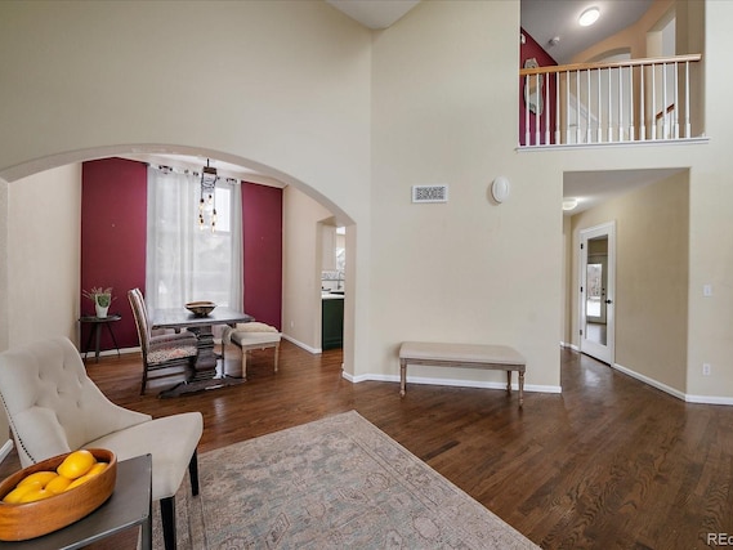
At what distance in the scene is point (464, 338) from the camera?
3.42 m

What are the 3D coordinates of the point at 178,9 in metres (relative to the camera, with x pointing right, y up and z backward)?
(-1.58, 2.25, -2.61)

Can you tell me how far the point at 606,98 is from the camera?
17.2 feet

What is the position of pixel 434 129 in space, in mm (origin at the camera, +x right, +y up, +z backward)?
(826, 1726, -3507)

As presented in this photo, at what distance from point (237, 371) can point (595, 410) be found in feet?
13.2

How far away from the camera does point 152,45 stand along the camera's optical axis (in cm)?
252

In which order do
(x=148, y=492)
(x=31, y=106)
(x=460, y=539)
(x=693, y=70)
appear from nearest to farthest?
(x=148, y=492) < (x=460, y=539) < (x=31, y=106) < (x=693, y=70)

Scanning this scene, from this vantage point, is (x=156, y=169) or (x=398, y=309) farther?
(x=156, y=169)

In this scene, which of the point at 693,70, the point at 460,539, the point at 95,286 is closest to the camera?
the point at 460,539

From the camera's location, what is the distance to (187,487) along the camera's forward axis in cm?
183

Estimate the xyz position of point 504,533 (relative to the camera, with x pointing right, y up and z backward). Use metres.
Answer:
(0.68, -1.27, -1.43)

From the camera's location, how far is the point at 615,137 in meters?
3.90

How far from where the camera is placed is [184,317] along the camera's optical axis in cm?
356

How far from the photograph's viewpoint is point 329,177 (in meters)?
3.40

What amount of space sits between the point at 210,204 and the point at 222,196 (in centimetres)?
29

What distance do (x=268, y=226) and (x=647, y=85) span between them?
688 cm

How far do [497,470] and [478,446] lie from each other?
11.0 inches

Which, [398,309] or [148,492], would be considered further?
[398,309]

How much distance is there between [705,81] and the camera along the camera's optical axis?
287 centimetres

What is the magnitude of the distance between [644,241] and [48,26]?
5.96 metres

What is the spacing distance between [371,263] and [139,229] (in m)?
3.89

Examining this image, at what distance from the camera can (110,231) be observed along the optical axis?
471 cm

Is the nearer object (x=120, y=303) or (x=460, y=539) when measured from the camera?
(x=460, y=539)
